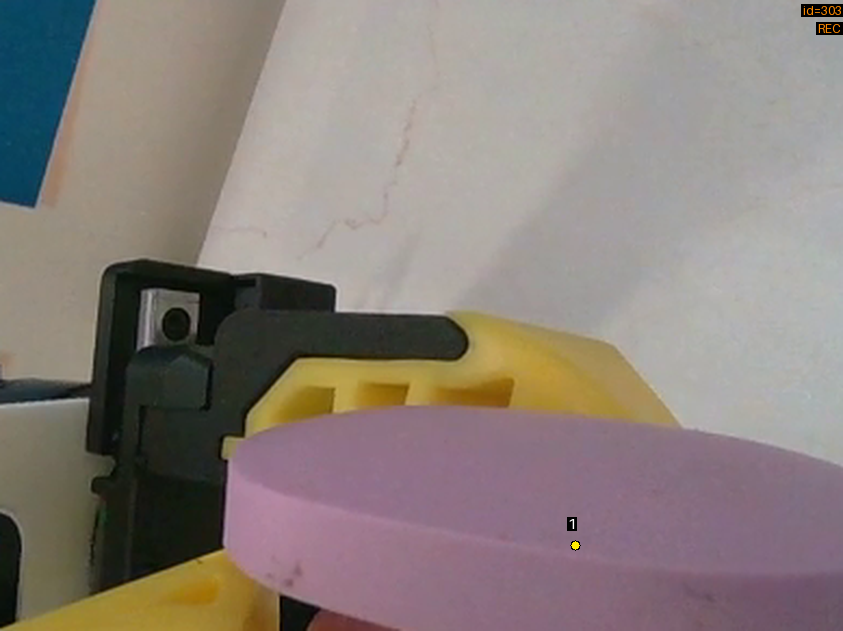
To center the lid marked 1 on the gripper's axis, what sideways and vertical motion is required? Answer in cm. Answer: 1.3 centimetres to the right, then 3.2 centimetres up
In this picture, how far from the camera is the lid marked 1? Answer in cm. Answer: 5.5 centimetres
